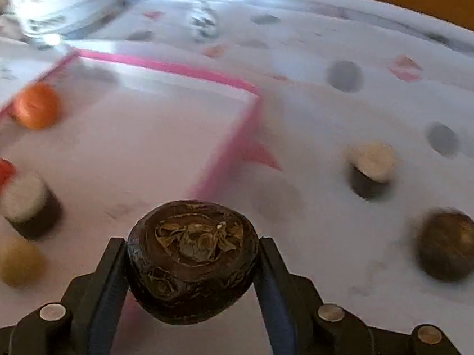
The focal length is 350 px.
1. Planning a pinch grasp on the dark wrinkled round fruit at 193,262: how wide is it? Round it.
4 cm
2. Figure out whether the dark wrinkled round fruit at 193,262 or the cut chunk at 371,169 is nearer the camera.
the dark wrinkled round fruit
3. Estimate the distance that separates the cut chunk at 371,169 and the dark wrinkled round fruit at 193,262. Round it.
15 cm
